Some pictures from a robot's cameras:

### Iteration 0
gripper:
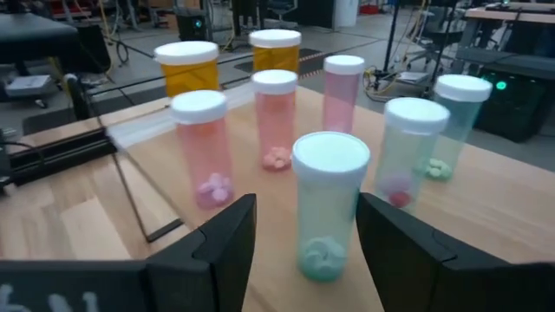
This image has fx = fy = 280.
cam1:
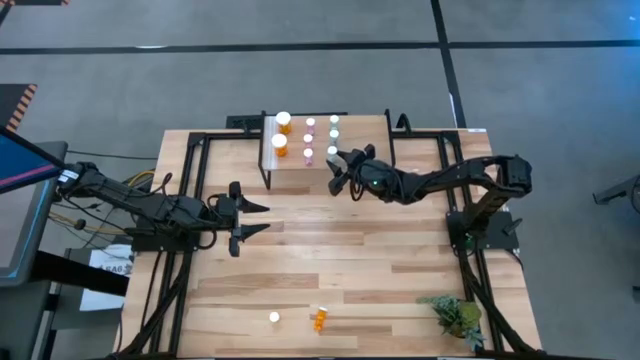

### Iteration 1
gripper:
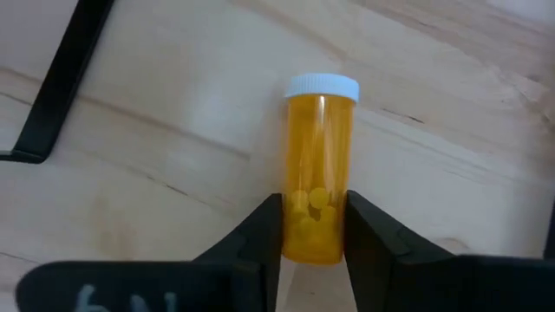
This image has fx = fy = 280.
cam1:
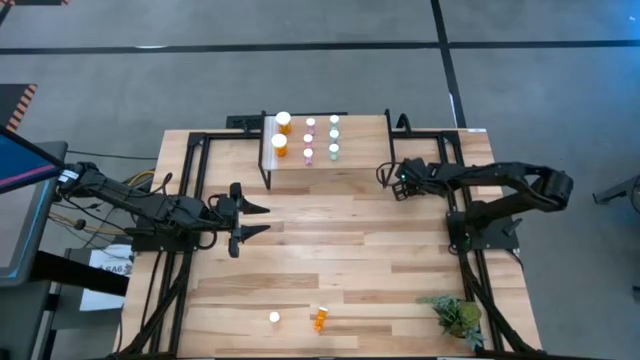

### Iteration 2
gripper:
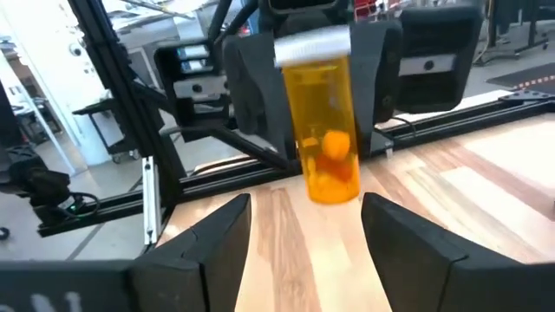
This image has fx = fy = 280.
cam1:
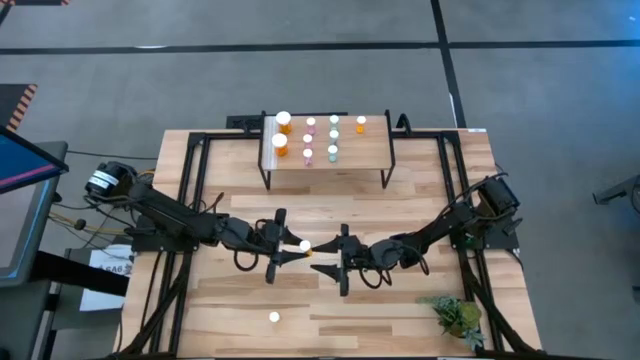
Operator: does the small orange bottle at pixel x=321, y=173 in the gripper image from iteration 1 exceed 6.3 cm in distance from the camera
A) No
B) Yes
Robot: B
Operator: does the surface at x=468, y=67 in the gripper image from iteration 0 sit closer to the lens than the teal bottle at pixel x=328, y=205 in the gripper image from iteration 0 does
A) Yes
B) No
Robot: B
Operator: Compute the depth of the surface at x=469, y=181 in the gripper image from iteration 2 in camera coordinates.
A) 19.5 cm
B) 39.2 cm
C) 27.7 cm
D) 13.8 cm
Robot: B
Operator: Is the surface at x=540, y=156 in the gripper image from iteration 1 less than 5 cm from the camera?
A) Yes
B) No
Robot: B
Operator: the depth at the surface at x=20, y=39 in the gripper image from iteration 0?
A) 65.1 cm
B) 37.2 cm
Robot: A
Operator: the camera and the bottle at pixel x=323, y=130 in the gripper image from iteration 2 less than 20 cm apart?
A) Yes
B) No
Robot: A
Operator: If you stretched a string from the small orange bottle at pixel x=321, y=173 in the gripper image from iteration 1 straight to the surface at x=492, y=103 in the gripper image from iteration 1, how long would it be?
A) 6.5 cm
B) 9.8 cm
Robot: B
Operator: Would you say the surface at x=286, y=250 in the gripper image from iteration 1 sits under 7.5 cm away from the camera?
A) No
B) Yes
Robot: A
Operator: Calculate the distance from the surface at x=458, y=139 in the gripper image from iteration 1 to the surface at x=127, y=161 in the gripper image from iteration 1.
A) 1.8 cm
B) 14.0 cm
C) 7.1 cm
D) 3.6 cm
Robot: B
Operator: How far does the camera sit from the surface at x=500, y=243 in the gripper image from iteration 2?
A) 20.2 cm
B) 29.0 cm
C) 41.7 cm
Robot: B
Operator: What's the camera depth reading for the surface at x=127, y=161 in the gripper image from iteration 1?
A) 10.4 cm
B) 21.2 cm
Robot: A
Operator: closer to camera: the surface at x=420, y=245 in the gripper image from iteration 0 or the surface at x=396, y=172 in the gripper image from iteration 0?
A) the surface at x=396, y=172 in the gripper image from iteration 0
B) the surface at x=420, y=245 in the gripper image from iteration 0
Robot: B
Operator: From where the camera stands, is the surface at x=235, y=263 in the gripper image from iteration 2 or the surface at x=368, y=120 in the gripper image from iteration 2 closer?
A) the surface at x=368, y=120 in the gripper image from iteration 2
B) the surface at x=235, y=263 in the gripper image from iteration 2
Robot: B
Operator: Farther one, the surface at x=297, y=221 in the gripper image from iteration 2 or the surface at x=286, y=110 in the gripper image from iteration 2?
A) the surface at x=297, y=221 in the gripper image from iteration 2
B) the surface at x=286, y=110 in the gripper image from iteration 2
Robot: A
